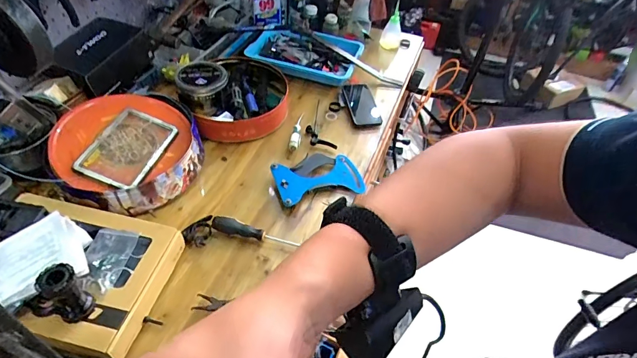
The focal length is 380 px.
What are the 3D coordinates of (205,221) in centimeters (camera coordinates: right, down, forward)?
(-22.1, 8.4, 75.0)

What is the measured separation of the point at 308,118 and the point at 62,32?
23.47 inches

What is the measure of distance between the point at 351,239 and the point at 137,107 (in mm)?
753

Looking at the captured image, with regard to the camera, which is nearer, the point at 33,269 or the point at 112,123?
the point at 33,269

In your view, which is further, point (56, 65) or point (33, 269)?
point (56, 65)

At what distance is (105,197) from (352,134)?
581mm

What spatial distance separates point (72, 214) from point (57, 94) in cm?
30.6

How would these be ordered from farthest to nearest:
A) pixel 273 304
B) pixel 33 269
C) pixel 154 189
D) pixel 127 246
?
1. pixel 154 189
2. pixel 127 246
3. pixel 33 269
4. pixel 273 304

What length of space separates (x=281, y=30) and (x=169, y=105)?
0.452m

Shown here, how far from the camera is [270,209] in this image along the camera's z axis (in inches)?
31.61

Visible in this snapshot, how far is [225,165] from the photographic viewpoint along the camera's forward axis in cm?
89.8

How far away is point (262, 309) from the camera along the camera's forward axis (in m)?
0.193

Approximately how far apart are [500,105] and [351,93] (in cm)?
193.5

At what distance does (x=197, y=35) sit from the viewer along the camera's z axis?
1113mm

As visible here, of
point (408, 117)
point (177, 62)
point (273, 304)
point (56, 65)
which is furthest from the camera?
point (408, 117)

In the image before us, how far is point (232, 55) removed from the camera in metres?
1.083

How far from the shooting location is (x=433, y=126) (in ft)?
7.776

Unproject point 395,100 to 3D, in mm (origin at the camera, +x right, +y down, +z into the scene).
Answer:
(234, -240, 1164)

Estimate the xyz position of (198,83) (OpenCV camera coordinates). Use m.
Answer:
(-0.286, -0.227, 0.912)

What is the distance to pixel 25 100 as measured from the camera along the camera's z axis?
0.760 metres

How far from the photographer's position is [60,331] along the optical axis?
554mm

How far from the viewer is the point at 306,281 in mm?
207

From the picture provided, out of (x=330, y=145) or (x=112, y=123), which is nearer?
(x=112, y=123)
